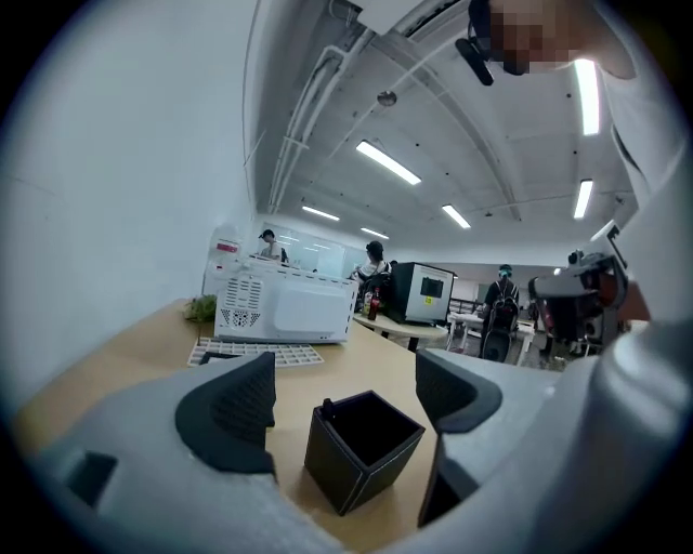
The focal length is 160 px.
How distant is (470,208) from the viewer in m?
3.95

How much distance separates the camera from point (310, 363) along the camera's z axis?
1.418ft

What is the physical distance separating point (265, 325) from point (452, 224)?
6.43m

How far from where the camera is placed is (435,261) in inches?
217.20

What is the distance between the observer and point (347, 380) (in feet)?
1.26

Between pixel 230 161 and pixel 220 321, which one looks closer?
pixel 220 321

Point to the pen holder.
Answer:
(364, 456)

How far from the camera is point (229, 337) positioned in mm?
409

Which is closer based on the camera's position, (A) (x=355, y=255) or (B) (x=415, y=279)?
(B) (x=415, y=279)

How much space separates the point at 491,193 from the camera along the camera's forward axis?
298.8 centimetres

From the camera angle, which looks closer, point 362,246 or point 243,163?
point 243,163

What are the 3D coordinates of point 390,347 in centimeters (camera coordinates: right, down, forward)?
(19.3, 32.6, 67.1)

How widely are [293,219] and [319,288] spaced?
5.60 meters

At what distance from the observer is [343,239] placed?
6125 millimetres

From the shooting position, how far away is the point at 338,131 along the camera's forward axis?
256.5 centimetres

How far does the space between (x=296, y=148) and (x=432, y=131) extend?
7.684 feet

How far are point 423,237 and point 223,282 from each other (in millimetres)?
6705

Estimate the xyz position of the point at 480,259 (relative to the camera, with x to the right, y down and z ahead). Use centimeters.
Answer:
(426.4, -48.0, 435.3)
